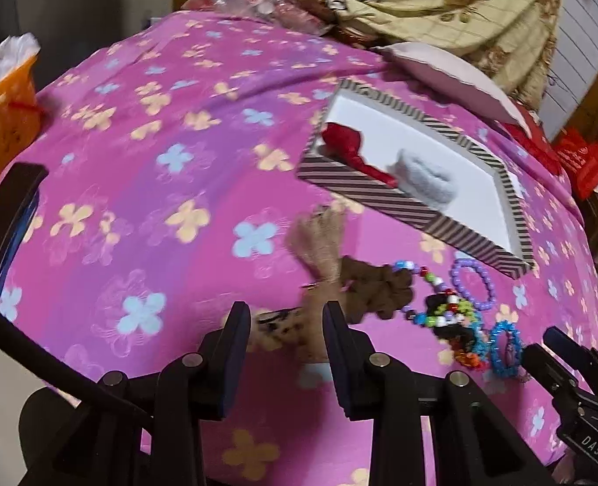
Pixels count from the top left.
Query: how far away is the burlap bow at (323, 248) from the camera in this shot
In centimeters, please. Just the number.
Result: 20.1
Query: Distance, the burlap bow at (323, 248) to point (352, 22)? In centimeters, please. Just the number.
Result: 86.9
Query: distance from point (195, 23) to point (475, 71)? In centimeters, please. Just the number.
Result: 70.0
